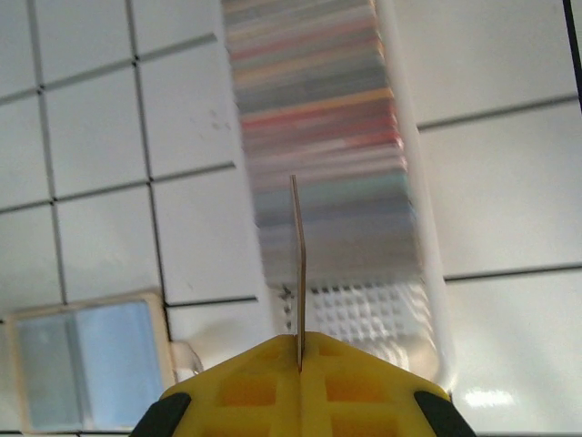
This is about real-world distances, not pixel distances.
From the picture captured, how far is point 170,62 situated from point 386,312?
0.248 metres

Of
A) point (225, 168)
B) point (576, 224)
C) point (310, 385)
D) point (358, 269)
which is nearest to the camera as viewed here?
point (310, 385)

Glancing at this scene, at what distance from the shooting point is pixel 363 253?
0.187 m

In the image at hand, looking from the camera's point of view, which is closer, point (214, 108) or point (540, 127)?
point (540, 127)

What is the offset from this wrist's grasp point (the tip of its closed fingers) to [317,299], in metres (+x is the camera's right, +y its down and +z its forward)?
(0.017, 0.019, 0.156)

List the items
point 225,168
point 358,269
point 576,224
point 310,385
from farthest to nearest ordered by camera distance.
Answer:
point 225,168
point 576,224
point 358,269
point 310,385

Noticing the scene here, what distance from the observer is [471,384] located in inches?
8.87

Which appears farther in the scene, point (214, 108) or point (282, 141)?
point (214, 108)

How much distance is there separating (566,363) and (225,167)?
0.254 metres

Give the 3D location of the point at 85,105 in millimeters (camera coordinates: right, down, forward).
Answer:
(-174, -99, 302)

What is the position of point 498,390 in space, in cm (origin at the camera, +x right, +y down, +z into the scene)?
(12.9, 10.4, 22.1)

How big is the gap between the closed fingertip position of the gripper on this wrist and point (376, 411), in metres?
0.037

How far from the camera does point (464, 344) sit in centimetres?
22.6

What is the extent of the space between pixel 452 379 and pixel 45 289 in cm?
33.4

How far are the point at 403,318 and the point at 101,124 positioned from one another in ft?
0.921

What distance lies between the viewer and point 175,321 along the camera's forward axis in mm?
280

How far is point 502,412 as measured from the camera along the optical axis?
221mm

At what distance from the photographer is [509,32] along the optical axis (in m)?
0.220

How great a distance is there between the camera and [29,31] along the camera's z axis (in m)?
0.317

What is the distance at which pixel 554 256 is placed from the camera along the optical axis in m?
0.214

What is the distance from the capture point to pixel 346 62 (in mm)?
190

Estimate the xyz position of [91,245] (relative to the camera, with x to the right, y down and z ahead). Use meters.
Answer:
(-0.168, 0.019, 0.301)

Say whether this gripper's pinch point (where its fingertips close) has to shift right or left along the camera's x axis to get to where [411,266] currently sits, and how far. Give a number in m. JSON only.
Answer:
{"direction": "right", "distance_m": 0.059}

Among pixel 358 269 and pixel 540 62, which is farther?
pixel 540 62

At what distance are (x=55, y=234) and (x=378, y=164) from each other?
0.283 metres

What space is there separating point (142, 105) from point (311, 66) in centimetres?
16.1

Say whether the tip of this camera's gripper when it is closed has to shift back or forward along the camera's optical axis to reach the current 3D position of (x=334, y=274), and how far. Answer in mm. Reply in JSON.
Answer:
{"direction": "forward", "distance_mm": 97}
